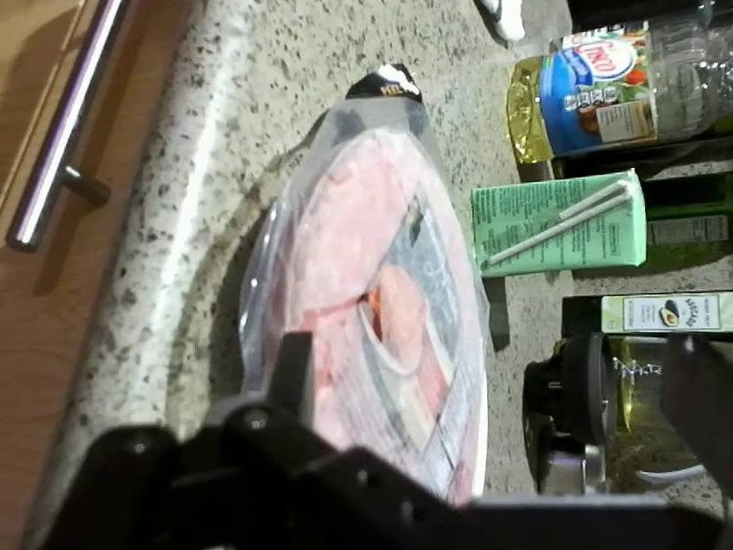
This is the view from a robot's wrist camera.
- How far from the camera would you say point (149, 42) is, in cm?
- approx. 30.3 centimetres
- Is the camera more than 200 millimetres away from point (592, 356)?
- yes
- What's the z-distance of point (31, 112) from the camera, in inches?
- approx. 13.2 inches
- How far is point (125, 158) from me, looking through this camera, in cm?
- approx. 29.0 centimetres
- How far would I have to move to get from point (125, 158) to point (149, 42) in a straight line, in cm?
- approx. 5.8 centimetres
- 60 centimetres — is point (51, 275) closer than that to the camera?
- yes
